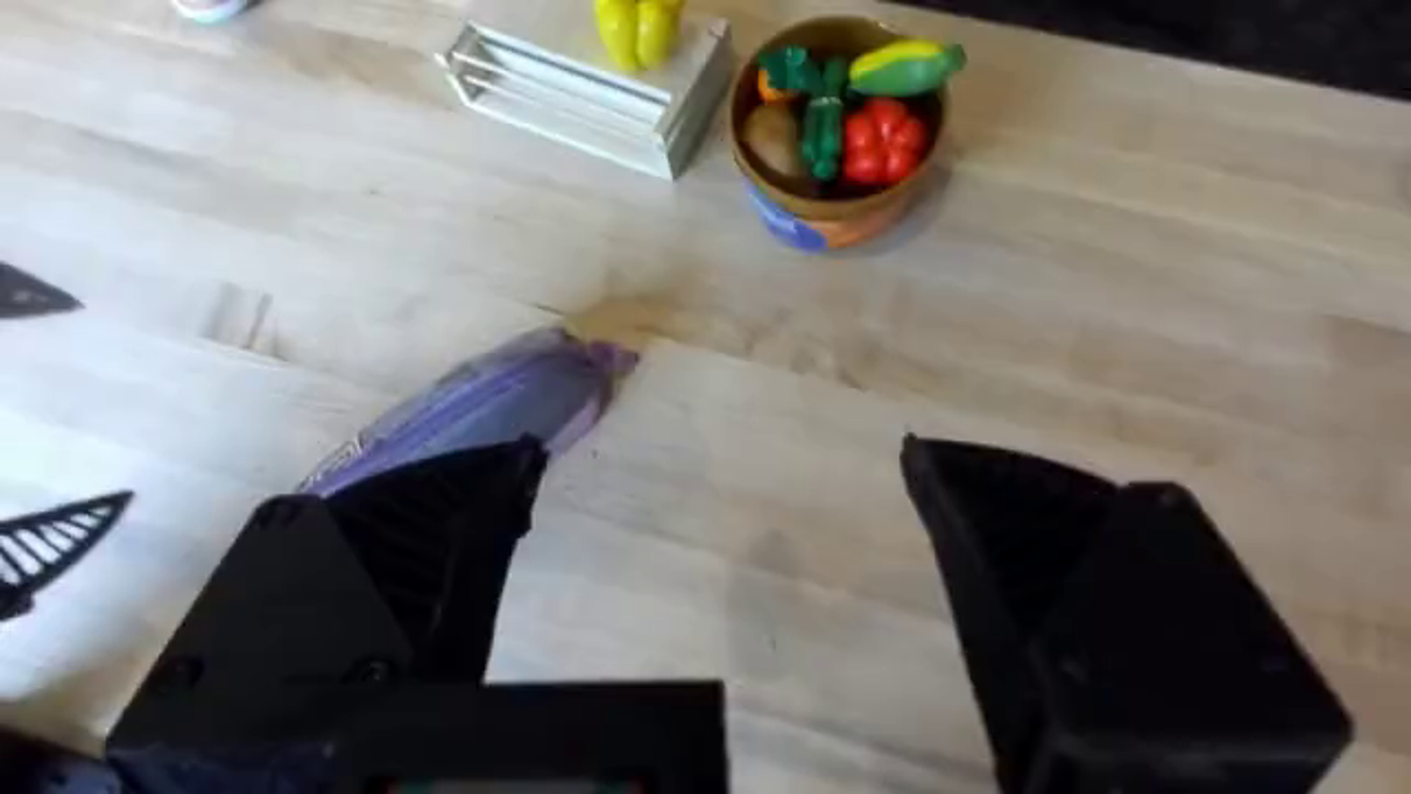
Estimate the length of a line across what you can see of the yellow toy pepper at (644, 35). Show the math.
True size ≈ 4.8 cm
Edge pixels: (602, 35), (675, 35)
Apparent size = 675 - 602 = 73 px
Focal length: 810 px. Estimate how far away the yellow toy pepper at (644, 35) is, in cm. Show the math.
Distance from the camera = focal length · true size / apparent size = 810 · 4.8 / 73 = 53.3 cm
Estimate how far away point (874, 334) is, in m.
0.568
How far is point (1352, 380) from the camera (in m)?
0.534
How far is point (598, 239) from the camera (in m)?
0.603
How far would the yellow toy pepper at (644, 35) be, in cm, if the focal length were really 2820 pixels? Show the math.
Distance from the camera = focal length · true size / apparent size = 2820 · 4.8 / 73 = 185.4 cm
